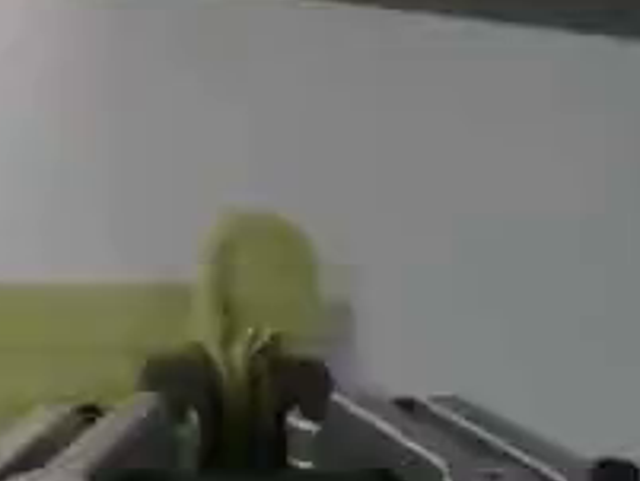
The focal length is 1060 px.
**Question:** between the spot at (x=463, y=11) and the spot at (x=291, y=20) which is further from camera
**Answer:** spot at (x=463, y=11)

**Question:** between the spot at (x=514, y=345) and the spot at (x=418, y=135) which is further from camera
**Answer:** spot at (x=418, y=135)

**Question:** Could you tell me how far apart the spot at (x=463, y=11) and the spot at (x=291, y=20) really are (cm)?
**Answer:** 97.5

